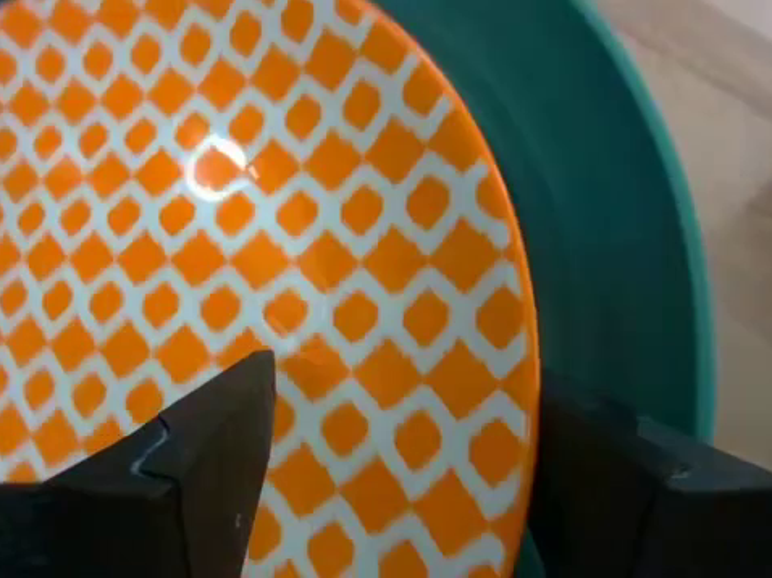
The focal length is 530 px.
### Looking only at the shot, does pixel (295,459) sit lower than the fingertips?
Yes.

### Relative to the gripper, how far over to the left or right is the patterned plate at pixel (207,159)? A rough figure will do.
It's 5 centimetres to the left.

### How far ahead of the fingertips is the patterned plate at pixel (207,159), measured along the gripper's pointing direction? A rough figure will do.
Roughly 4 centimetres ahead of the tips.

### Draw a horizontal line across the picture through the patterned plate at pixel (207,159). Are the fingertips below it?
Yes.

